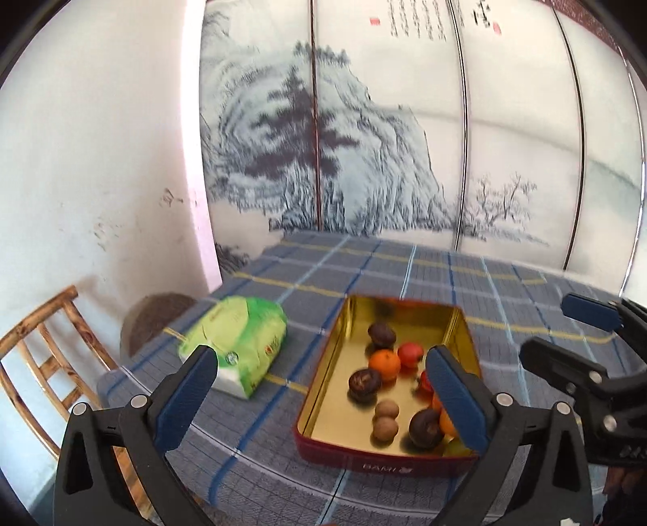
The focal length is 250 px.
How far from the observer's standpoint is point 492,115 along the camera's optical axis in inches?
21.02

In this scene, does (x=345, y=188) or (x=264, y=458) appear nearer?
(x=264, y=458)

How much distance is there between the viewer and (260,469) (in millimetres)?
174

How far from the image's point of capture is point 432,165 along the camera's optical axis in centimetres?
68.4

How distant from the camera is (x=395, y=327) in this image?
36.2 cm

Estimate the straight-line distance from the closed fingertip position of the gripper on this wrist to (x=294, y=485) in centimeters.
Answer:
15.8

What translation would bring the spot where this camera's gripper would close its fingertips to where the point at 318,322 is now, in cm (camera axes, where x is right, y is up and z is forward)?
(-0.5, -4.0, 25.6)

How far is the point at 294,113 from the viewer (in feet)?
2.309

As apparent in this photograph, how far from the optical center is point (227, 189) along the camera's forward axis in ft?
2.934

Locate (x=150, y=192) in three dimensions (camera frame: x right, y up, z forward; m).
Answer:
(-0.648, 0.310, 0.741)

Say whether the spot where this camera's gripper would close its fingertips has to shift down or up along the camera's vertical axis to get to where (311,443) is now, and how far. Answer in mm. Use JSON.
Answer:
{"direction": "down", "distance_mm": 100}

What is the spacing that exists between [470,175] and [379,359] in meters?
0.707

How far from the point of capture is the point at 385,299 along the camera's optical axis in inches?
13.95

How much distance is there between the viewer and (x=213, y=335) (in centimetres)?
26.4

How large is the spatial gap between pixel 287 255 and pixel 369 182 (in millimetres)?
372

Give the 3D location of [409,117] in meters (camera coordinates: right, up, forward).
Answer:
(0.274, 0.491, 0.630)

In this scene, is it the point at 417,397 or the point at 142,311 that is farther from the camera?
the point at 142,311

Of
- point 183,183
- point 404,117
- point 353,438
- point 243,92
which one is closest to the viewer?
point 353,438

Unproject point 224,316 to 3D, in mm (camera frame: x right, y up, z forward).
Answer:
(-121, -51, 288)

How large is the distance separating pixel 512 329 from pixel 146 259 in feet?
3.631

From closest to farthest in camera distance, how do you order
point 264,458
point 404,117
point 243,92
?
point 264,458 < point 404,117 < point 243,92

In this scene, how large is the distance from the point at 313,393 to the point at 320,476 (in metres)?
0.087

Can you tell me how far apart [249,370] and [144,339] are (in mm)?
704

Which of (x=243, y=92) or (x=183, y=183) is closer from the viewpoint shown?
(x=243, y=92)

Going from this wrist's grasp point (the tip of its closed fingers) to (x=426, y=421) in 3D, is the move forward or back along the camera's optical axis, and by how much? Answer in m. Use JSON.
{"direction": "forward", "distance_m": 0.057}

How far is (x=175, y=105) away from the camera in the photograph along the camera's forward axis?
0.714 meters

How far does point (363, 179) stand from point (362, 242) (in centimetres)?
21.9
